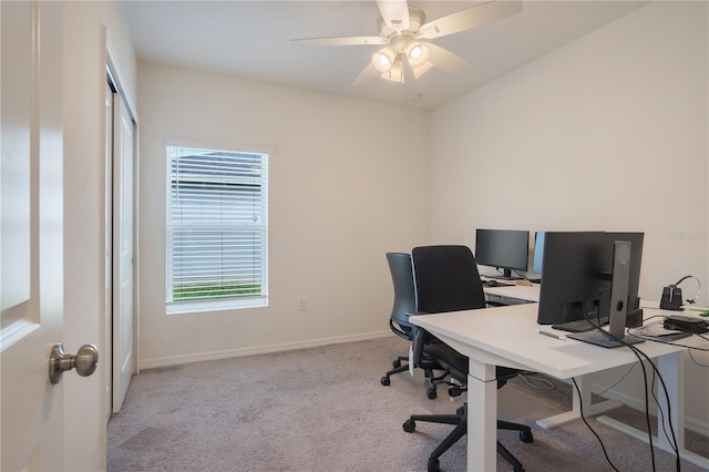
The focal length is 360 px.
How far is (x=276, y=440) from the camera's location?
207cm

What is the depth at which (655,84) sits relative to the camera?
234 cm

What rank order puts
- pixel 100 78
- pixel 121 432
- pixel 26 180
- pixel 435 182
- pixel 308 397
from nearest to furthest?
1. pixel 26 180
2. pixel 100 78
3. pixel 121 432
4. pixel 308 397
5. pixel 435 182

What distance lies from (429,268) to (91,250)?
1662mm

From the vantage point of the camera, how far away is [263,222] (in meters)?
3.64

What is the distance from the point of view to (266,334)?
141 inches

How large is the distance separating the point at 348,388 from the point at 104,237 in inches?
75.8

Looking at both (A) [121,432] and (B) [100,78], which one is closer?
(B) [100,78]

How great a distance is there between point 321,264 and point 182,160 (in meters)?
1.68

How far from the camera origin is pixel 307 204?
12.4 ft

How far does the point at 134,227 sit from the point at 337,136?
6.99 feet

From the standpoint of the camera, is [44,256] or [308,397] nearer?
[44,256]

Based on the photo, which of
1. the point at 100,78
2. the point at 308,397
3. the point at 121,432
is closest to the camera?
the point at 100,78

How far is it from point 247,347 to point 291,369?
2.06 ft

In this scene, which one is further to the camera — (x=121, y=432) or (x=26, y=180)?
(x=121, y=432)

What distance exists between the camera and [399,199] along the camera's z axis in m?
4.27

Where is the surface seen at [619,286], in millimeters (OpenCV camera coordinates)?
(978, 186, 1328)

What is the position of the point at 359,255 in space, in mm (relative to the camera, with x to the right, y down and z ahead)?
(56, 217, 4031)

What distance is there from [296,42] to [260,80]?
1601 mm

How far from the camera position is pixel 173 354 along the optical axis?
325 cm

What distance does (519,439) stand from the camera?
2074 millimetres

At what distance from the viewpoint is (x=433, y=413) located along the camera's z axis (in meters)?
2.36

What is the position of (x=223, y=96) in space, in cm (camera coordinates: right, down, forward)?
(-125, -133, 344)
